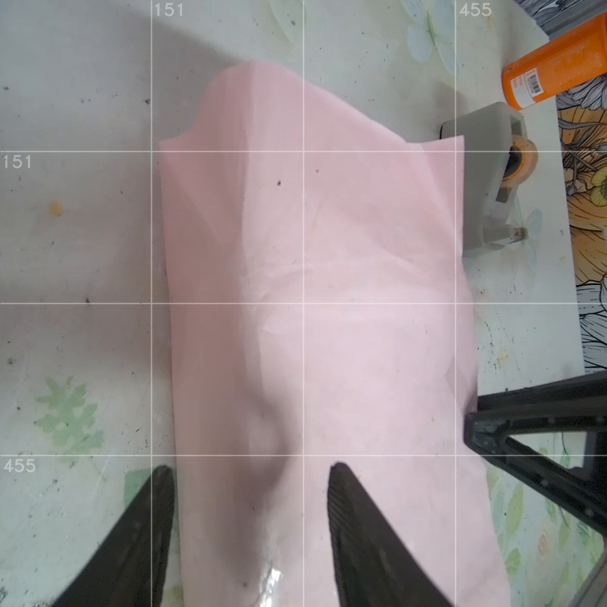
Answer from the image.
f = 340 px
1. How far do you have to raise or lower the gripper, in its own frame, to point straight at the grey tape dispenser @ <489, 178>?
3.8 cm up
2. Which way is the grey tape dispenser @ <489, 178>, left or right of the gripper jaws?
right
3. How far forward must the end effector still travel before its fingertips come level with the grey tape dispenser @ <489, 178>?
roughly 23.5 cm
